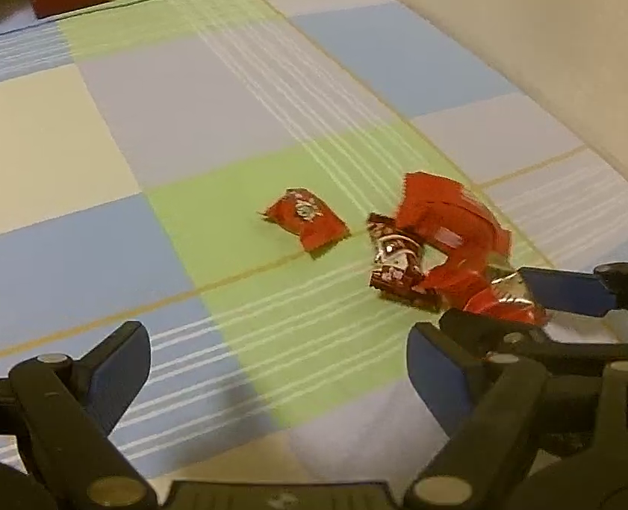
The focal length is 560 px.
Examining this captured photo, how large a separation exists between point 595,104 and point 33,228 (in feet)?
1.232

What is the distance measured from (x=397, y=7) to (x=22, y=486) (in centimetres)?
48.9

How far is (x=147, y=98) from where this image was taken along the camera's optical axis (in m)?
0.341

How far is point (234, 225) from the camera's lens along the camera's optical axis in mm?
283

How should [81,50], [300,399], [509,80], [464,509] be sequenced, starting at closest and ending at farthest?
1. [464,509]
2. [300,399]
3. [81,50]
4. [509,80]

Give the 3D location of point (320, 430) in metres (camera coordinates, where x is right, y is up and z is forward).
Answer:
(0.003, -0.072, 0.221)

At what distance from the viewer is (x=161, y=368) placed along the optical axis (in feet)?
0.748

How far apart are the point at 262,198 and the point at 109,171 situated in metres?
0.088

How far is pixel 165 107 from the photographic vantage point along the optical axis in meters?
0.336

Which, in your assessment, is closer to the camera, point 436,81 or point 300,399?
point 300,399

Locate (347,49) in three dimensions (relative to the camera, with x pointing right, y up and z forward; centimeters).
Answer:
(2.7, 15.7, 40.7)

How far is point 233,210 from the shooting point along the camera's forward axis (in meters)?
0.290

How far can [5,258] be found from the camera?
24.9cm

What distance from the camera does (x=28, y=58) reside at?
35.5cm

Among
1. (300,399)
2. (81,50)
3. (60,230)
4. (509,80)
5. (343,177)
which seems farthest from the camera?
(509,80)

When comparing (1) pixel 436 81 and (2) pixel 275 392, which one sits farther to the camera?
(1) pixel 436 81

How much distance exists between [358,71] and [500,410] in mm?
343

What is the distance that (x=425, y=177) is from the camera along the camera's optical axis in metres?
0.291

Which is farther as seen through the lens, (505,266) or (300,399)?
(505,266)

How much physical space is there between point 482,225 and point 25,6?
0.410 m

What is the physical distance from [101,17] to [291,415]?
350 millimetres

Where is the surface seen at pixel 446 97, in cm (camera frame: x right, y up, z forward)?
(9.7, 11.2, 38.3)

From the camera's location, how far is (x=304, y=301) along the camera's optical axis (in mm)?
260
